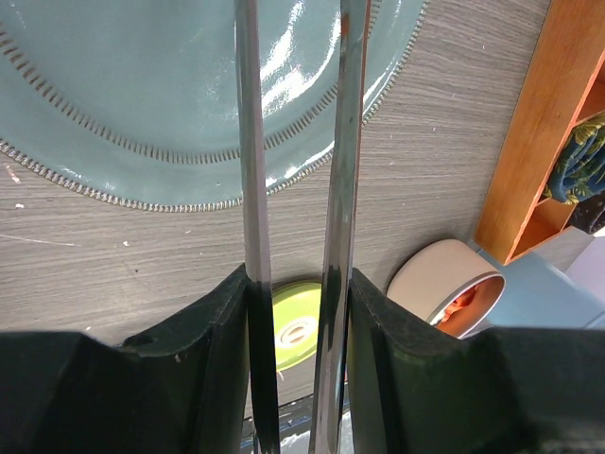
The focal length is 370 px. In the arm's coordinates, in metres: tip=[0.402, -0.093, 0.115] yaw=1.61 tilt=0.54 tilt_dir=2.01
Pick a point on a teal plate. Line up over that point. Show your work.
Teal plate: at (118, 95)
Where the gripper would land: (229, 179)
Error right in the picture: about -0.042 m
Error up in the picture: about 0.051 m
Picture right, in the arm's axes = (cos(yaw), sin(yaw)) = (cos(1.61), sin(1.61)) = (-0.039, 0.999)
Picture up, in the arm's axes = (-sin(yaw), cos(yaw)) = (-0.999, -0.039)
Move = error right * picture right + error up * picture up = -0.042 * (-0.039, 0.999) + 0.051 * (-0.999, -0.039) = (-0.049, -0.044) m
Target = tip + move = (0.402, -0.093) + (-0.049, -0.044) = (0.353, -0.137) m
Distance to move = sqrt((-0.049)^2 + (-0.044)^2) = 0.066 m
Lined up before the move (within 0.02 m)? 0.066 >= 0.02, so no
